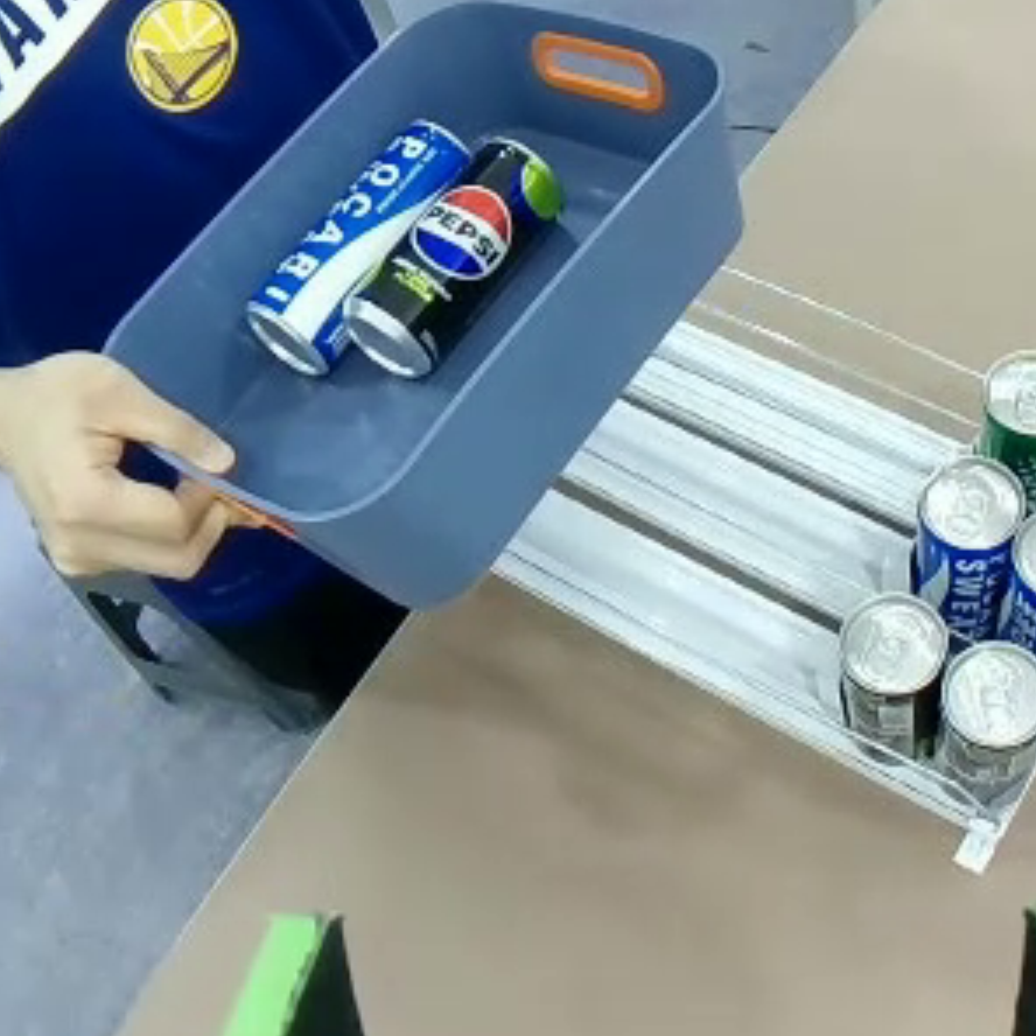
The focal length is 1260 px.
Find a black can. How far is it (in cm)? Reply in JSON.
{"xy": [463, 246], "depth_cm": 55.6}
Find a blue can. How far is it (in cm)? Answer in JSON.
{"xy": [302, 302], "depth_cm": 55.7}
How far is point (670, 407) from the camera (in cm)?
80.9
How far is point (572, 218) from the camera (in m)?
0.613
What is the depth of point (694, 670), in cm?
71.9
